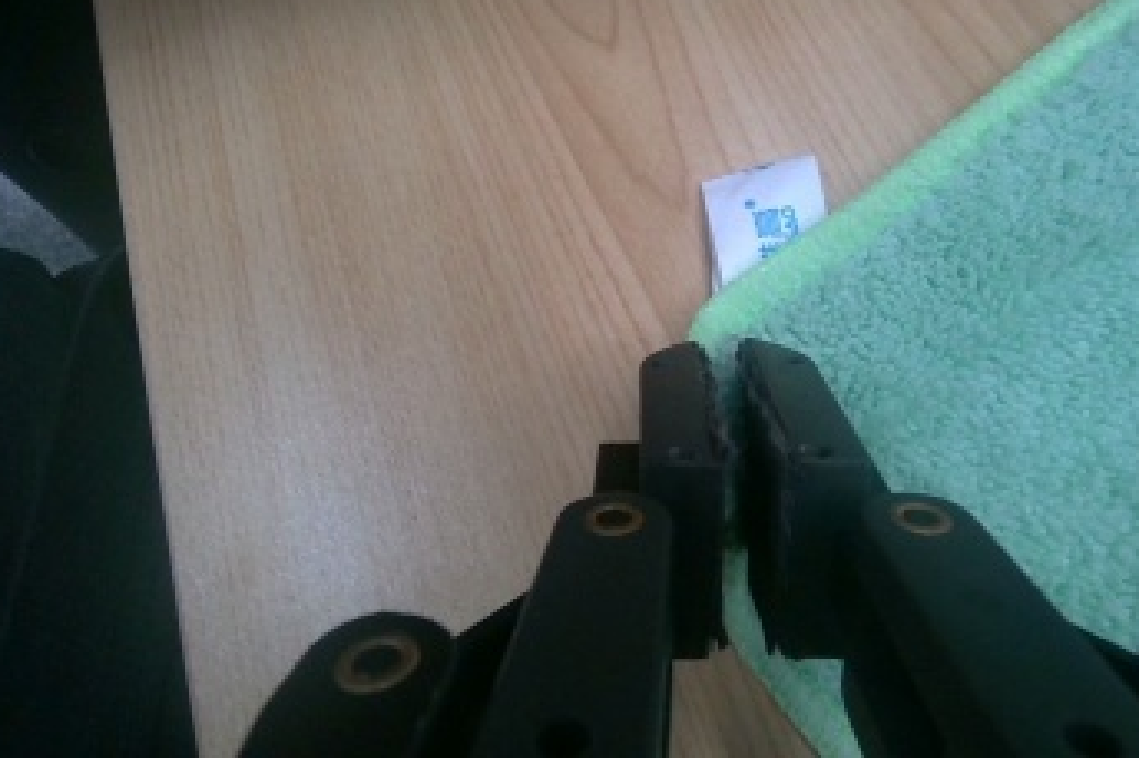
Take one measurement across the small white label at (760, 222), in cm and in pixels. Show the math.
Real size ~ 2.1 cm
Edge pixels: (710, 235), (825, 206)
Size in the image = sqrt((825 - 710)**2 + (235 - 206)**2) = 119 px
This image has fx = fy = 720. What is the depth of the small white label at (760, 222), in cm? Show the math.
Depth = focal length * real size / size in the image = 720 * 2.1 / 119 = 12.7 cm
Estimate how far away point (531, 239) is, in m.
0.13
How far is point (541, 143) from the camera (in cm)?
13.8
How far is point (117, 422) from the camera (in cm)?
13.3
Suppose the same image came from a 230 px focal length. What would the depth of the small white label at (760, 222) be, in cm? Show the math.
Depth = focal length * real size / size in the image = 230 * 2.1 / 119 = 4.1 cm
